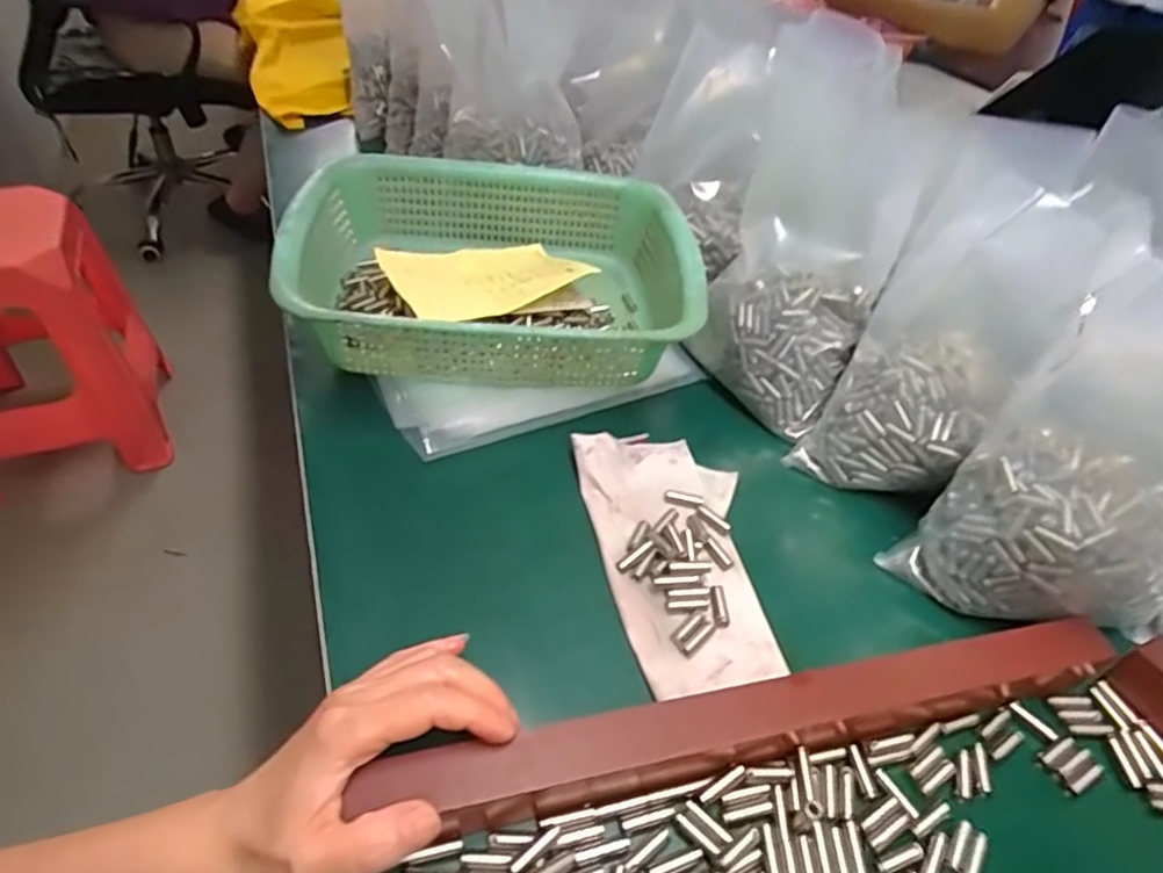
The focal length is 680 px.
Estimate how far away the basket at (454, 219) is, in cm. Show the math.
Edges: (270, 257), (707, 291)
True size ≈ 34.2 cm
Apparent size = sqrt((707 - 270)^2 + (291 - 257)^2) = 438 px
Distance = focal length * true size / apparent size = 680 * 34.2 / 438 = 53.1 cm
